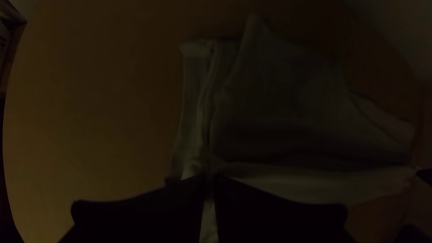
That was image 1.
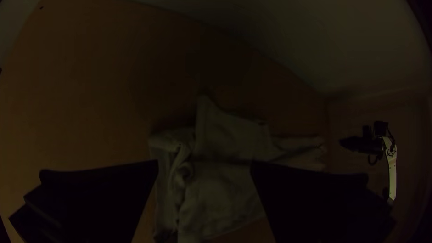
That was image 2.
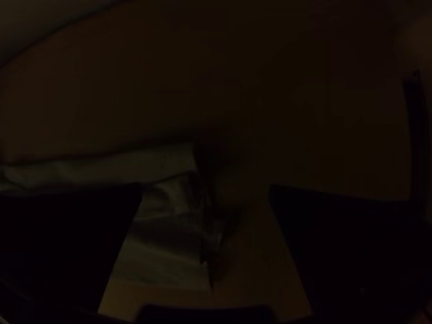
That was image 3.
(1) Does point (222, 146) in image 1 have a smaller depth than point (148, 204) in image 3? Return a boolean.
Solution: true
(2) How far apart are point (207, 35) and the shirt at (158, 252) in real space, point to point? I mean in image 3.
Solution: approx. 26.0 centimetres
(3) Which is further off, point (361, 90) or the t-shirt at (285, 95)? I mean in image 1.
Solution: point (361, 90)
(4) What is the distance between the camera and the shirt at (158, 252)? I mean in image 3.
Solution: approx. 22.2 centimetres
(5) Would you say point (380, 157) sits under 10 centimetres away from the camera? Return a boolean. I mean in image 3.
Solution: false
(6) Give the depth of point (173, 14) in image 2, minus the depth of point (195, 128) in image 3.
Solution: 3.2 centimetres
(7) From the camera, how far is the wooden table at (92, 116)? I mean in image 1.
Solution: approx. 17.7 centimetres
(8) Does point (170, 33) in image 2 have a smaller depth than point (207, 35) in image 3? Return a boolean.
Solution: false
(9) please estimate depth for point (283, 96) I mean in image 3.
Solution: approx. 20.6 centimetres
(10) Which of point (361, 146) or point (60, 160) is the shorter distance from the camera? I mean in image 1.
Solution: point (60, 160)
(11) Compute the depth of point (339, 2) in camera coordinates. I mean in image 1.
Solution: approx. 26.3 centimetres
